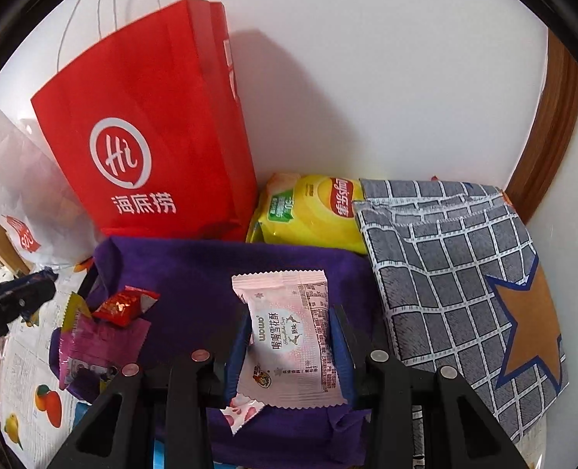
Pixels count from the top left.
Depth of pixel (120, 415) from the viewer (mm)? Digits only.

38

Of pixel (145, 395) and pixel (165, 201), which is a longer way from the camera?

pixel (165, 201)

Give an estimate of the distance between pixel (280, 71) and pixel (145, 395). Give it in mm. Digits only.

293

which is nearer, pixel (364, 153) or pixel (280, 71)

pixel (280, 71)

